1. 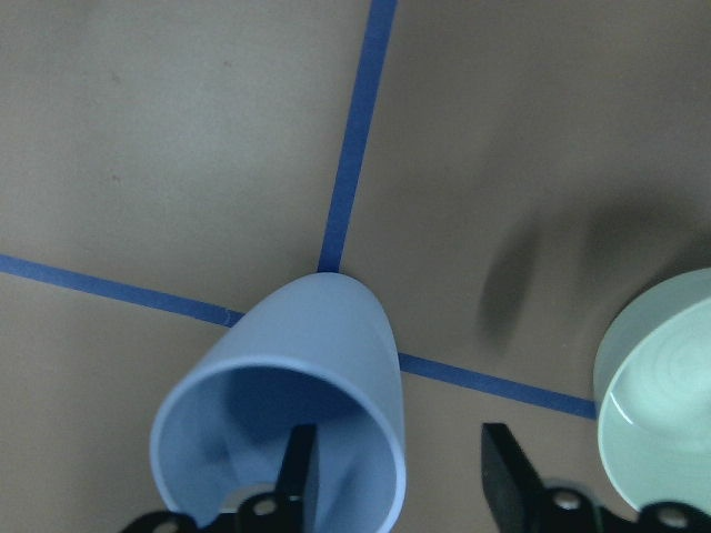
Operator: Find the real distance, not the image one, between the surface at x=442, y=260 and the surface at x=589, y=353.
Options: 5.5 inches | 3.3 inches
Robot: 3.3 inches
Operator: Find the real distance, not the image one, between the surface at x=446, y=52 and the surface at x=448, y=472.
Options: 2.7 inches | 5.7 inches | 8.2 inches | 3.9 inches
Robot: 8.2 inches
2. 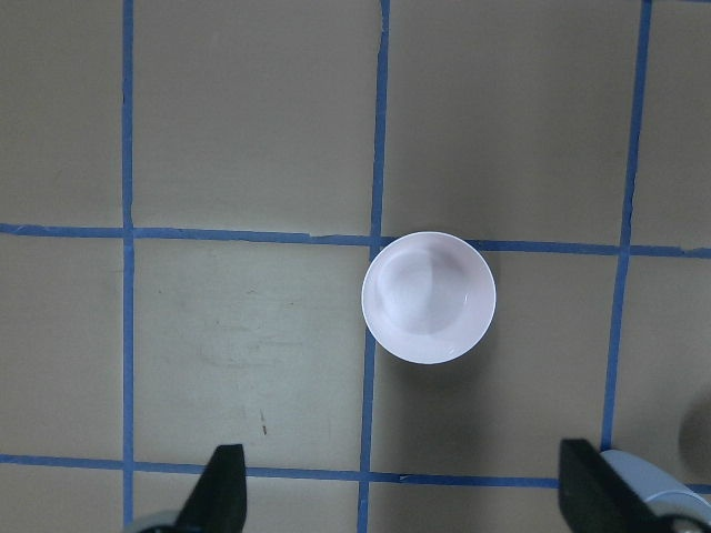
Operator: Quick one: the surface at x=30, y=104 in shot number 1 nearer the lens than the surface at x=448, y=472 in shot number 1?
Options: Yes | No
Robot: Yes
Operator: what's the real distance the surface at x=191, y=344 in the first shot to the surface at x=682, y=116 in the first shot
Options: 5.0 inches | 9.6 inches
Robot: 9.6 inches
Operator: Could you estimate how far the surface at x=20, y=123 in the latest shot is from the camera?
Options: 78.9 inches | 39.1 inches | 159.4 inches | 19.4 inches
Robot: 19.4 inches
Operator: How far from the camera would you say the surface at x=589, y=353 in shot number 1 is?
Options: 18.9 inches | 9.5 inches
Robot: 9.5 inches
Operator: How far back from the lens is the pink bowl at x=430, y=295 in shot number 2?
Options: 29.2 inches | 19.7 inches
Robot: 19.7 inches
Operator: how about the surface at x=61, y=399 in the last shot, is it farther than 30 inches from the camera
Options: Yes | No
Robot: No
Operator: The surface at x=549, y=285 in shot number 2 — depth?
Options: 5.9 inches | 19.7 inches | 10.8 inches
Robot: 19.7 inches
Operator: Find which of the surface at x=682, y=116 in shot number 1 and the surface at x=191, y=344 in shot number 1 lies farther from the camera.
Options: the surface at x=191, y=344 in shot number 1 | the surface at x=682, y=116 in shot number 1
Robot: the surface at x=191, y=344 in shot number 1
